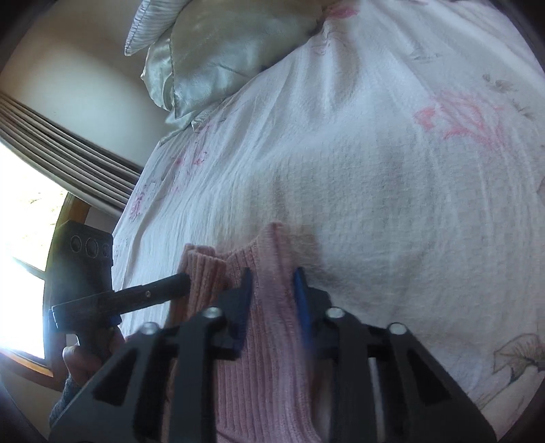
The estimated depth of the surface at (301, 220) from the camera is 0.143 meters.
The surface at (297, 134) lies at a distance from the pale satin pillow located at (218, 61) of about 0.357 meters.
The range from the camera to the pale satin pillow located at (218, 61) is 0.358 meters.
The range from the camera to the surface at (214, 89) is 0.407 meters.
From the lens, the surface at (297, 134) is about 0.192 meters away.
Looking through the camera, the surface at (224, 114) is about 0.342 meters away.
